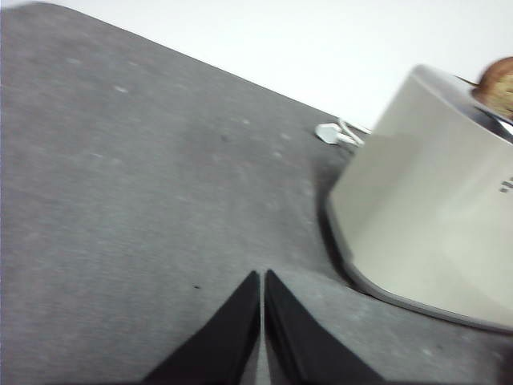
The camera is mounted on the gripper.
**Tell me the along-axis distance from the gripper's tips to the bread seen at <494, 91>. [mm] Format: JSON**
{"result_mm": 224}

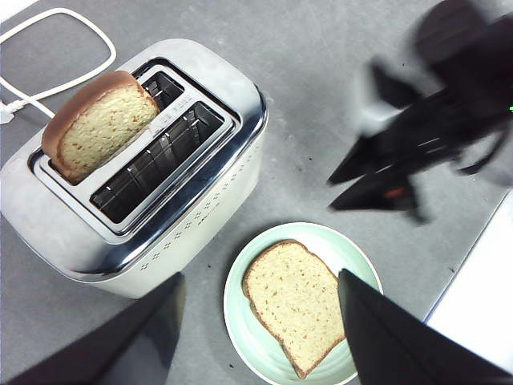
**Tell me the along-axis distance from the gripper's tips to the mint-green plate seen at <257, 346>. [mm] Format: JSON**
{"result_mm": 240}

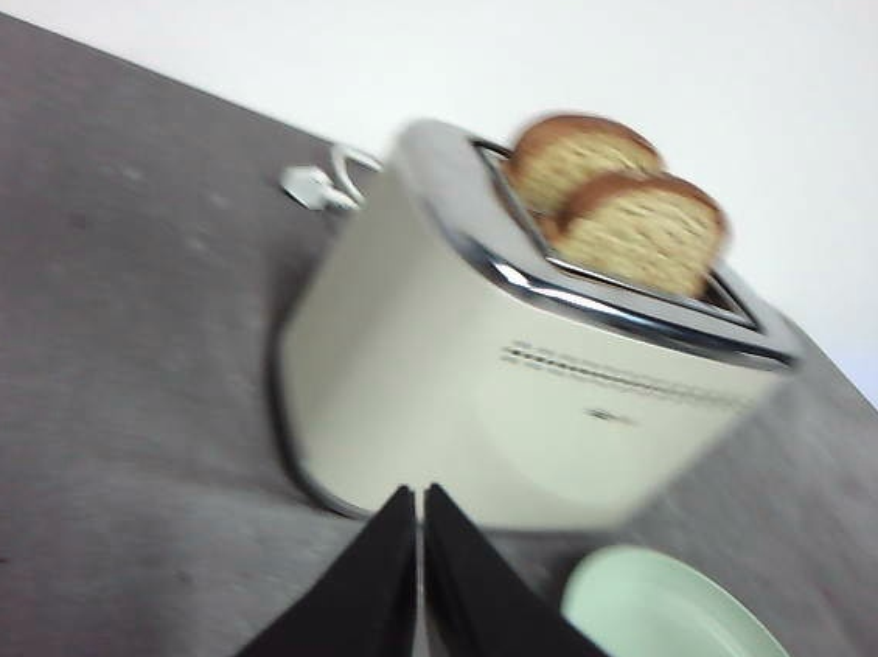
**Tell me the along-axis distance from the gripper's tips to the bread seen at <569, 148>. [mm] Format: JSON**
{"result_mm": 276}

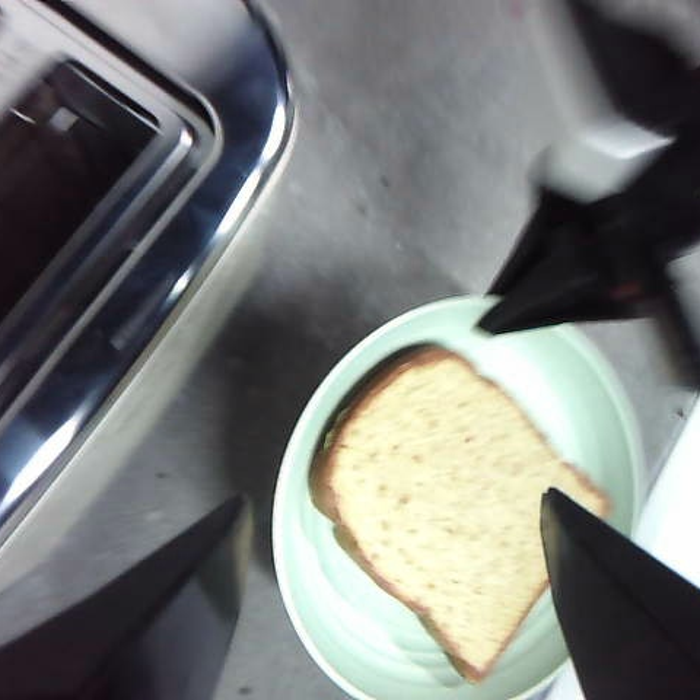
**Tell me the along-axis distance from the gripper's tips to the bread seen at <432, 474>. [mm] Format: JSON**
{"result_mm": 158}

